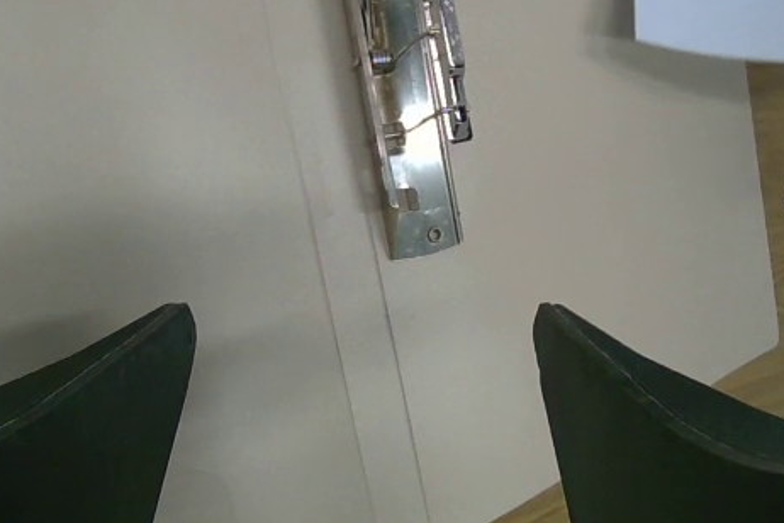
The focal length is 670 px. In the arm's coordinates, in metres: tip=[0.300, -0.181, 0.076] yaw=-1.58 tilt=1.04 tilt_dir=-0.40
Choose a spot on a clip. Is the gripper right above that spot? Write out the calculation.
Clip: pixel (403, 12)
Spot straight below the gripper: (261, 307)
Offset right in the picture: about 0.043 m
Offset up in the picture: about 0.094 m
Picture right, in the arm's axes = (cos(yaw), sin(yaw)) = (cos(-1.58), sin(-1.58)) = (-0.009, -1.000)
Picture up, in the arm's axes = (-sin(yaw), cos(yaw)) = (1.000, -0.009)
Move = offset right * picture right + offset up * picture up = 0.043 * (-0.009, -1.000) + 0.094 * (1.000, -0.009) = (0.094, -0.044) m
Target = tip + move = (0.300, -0.181) + (0.094, -0.044) = (0.394, -0.225) m
Length of the move = sqrt(0.094^2 + (-0.044)^2) = 0.104 m
Lined up (within 0.02 m)? 0.104 >= 0.02, so no
